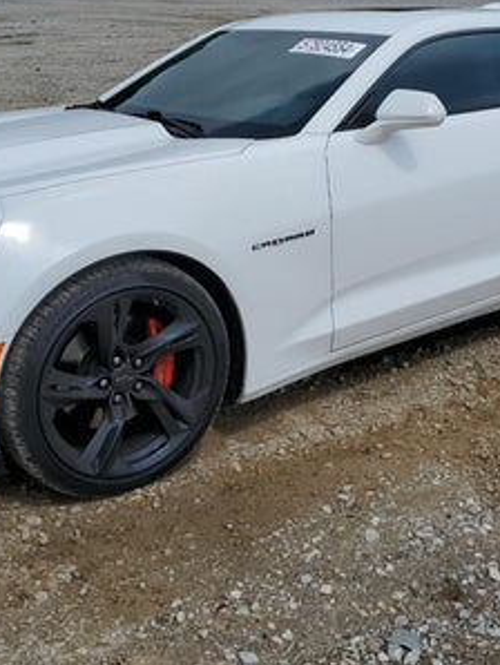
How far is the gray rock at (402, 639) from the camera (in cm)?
244.1
